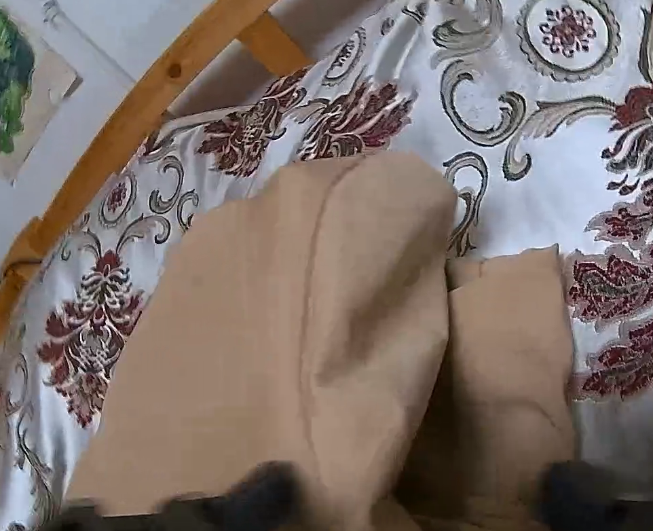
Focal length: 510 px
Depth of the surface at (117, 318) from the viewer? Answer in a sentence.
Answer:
The camera is 53.8cm from the surface at (117, 318).
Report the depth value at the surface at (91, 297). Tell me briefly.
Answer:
About 56.8cm from the camera.
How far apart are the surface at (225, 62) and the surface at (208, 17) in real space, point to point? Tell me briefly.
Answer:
7.0cm or so.
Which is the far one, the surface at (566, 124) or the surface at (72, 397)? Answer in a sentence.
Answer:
The surface at (72, 397) lies farther out.
